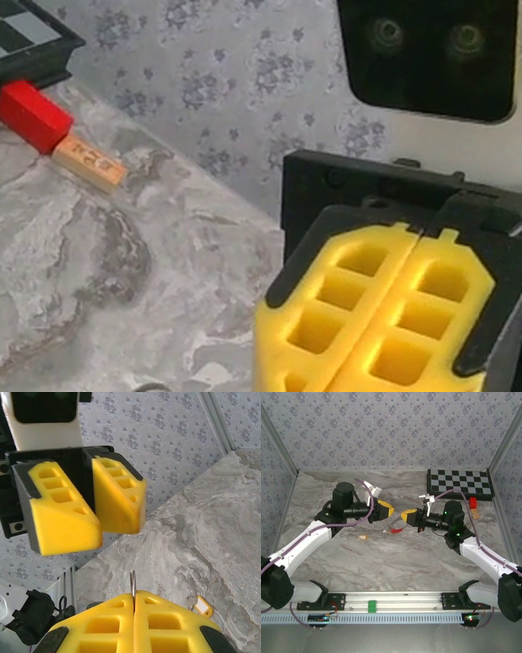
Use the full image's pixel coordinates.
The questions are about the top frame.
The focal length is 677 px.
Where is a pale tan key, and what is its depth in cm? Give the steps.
Position in the image: (91, 168)
Edge pixels: (58, 143), (120, 184)
Span in the image = sqrt((120 - 58)^2 + (184 - 143)^2) = 74 px
Real span ≈ 6.4 cm
Distance from the camera = focal length * real span / span in the image = 677 * 6.4 / 74 = 58.6 cm
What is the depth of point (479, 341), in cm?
13.1
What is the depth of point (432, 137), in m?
0.18
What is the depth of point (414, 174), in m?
0.18
